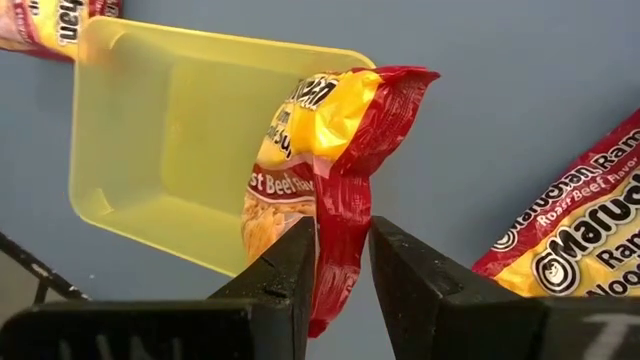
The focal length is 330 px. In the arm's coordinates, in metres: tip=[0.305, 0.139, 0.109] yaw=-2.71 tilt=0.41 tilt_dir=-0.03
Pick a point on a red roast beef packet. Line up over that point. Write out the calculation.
Red roast beef packet: at (320, 171)
Spot straight below the gripper: (350, 235)
Offset right in the picture ≈ -0.009 m
Offset up in the picture ≈ 0.022 m
Picture right, in the arm's axes = (cos(yaw), sin(yaw)) = (cos(-2.71), sin(-2.71)) = (-0.908, -0.418)
Picture up, in the arm's axes = (-sin(yaw), cos(yaw)) = (0.418, -0.908)
Move = offset right · picture right + offset up · picture up = -0.009 · (-0.908, -0.418) + 0.022 · (0.418, -0.908) = (0.017, -0.016) m
New position = tip + move = (0.305, 0.139) + (0.017, -0.016) = (0.322, 0.123) m
Length of the move = √(0.017² + (-0.016)²) = 0.023 m
Already lined up (within 0.02 m)? 0.023 ≥ 0.02, so no
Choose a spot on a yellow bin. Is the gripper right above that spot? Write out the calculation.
Yellow bin: at (160, 130)
Spot straight below the gripper: (350, 235)
Offset right in the picture ≈ -0.186 m
Offset up in the picture ≈ 0.028 m
Picture right, in the arm's axes = (cos(yaw), sin(yaw)) = (cos(-2.71), sin(-2.71)) = (-0.908, -0.418)
Picture up, in the arm's axes = (-sin(yaw), cos(yaw)) = (0.418, -0.908)
Move = offset right · picture right + offset up · picture up = -0.186 · (-0.908, -0.418) + 0.028 · (0.418, -0.908) = (0.181, 0.052) m
New position = tip + move = (0.305, 0.139) + (0.181, 0.052) = (0.486, 0.191) m
Length of the move = √(0.181² + 0.052²) = 0.188 m
Lined up (within 0.02 m)? 0.188 ≥ 0.02, so no
